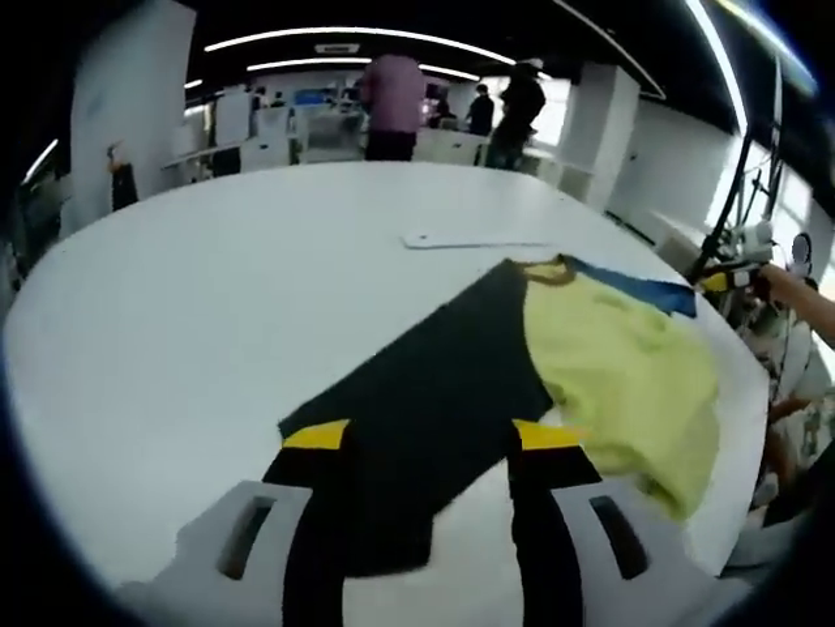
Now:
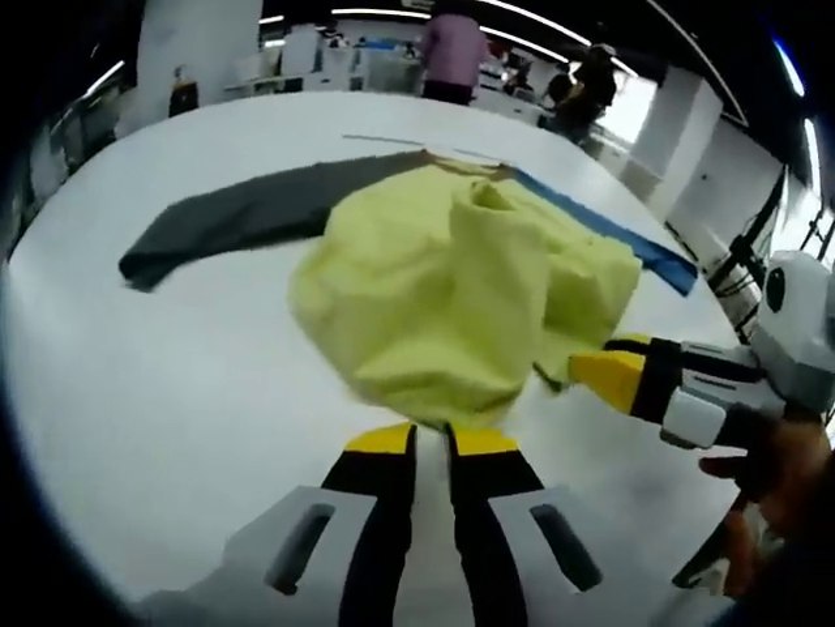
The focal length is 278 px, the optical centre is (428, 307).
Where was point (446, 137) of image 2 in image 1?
[487, 226]
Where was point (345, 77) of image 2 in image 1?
[283, 140]
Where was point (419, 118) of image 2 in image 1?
[434, 198]
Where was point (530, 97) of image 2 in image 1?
[455, 125]
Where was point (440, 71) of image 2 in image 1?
[382, 120]
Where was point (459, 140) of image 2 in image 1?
[498, 226]
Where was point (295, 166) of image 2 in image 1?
[411, 314]
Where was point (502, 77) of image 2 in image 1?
[424, 110]
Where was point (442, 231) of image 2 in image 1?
[603, 366]
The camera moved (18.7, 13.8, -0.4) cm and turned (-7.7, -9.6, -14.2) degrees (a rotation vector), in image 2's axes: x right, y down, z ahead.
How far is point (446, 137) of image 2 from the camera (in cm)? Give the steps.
In image 1: (487, 226)
Lens distortion: too large to triangulate
Estimated depth: about 42.9 cm
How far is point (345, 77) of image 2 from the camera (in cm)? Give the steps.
In image 1: (283, 140)
Lens distortion: too large to triangulate
Estimated depth: about 152.1 cm
